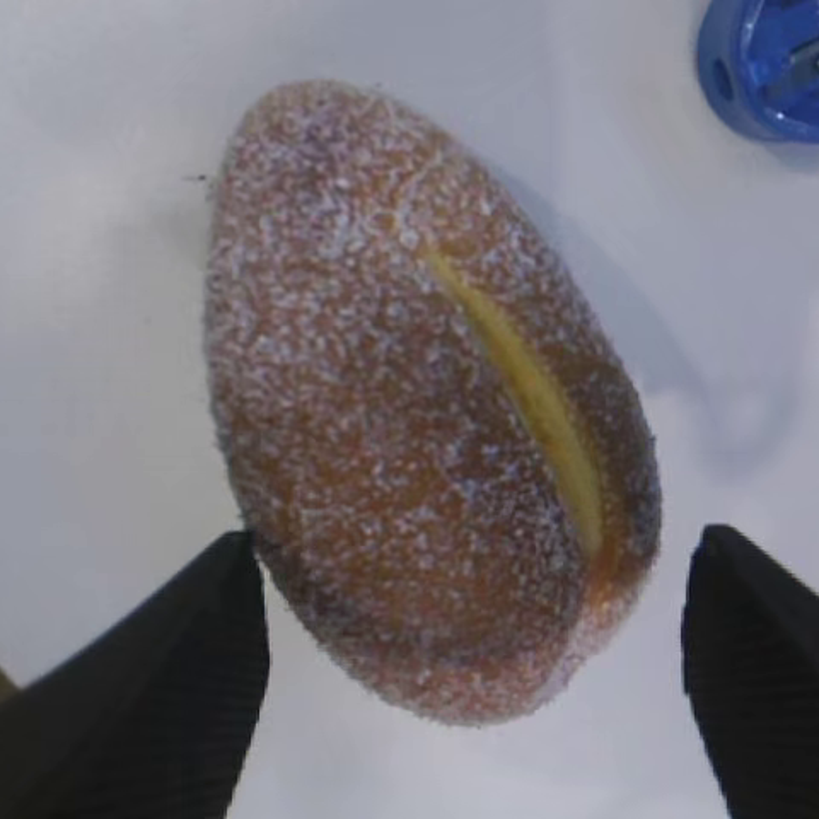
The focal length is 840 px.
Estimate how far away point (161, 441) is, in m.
0.165
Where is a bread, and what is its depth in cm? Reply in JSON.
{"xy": [427, 400], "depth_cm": 11.0}
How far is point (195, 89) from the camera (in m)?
0.148
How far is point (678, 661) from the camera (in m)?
0.197
